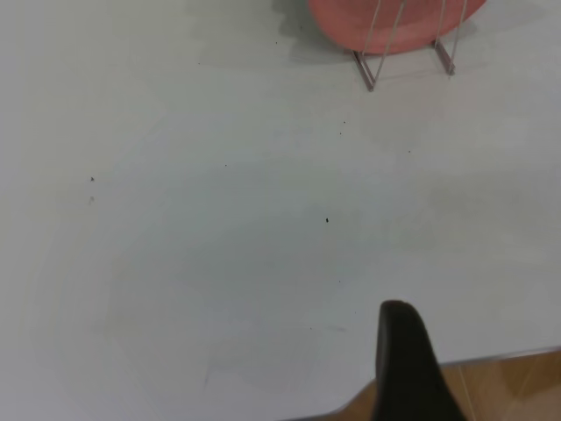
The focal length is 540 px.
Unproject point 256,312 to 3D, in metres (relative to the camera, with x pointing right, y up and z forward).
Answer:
(-0.024, -0.077, 0.433)

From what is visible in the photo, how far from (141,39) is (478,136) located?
0.354 m

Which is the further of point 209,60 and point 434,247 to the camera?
point 209,60

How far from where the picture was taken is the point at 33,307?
0.438 meters

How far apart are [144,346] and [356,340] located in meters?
0.166

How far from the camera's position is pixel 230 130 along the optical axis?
0.515 metres

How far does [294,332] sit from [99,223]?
0.643 feet

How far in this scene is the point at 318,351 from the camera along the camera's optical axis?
0.419 meters

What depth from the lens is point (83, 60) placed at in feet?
1.820

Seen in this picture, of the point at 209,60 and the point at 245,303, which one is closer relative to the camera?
the point at 245,303

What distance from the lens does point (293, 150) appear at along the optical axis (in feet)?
1.652

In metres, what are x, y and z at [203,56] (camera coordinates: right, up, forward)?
(-0.085, 0.166, 0.556)

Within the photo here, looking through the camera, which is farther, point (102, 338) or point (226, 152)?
point (226, 152)

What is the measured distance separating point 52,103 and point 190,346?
0.934 feet

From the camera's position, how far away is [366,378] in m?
0.410

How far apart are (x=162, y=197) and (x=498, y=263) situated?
11.59 inches

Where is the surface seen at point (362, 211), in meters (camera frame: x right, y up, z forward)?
(0.067, 0.005, 0.473)

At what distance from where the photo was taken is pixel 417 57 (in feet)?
1.819

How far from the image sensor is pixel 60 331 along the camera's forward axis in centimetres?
42.9

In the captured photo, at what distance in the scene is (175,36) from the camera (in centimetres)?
56.9
